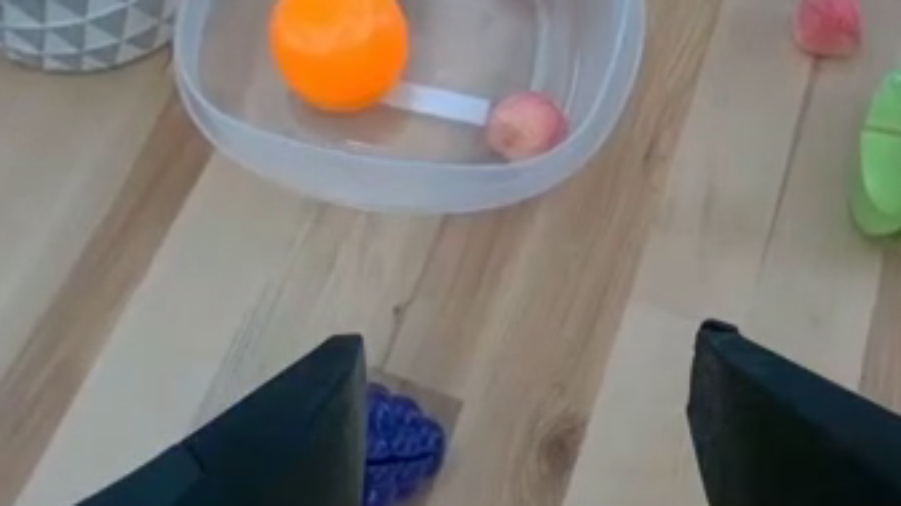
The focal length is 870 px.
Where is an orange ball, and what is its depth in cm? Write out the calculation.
Pixel: (340, 36)
Opposite edges: (268, 37), (407, 37)
Size in the image = 407 - 268 = 139 px
True size: about 5.2 cm
Depth = focal length * true size / size in the image = 870 * 5.2 / 139 = 32.5 cm
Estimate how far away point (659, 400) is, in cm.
31.2
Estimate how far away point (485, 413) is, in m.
0.311
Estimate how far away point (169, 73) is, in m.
0.371
